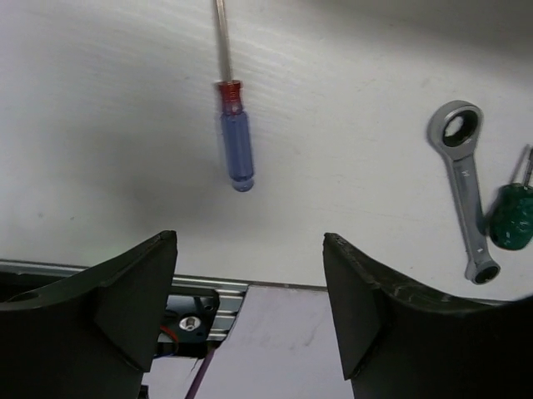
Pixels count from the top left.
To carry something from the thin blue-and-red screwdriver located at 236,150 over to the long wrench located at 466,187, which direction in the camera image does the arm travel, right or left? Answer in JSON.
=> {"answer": "right"}
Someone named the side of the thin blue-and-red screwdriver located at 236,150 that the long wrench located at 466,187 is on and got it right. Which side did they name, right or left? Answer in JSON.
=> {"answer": "right"}
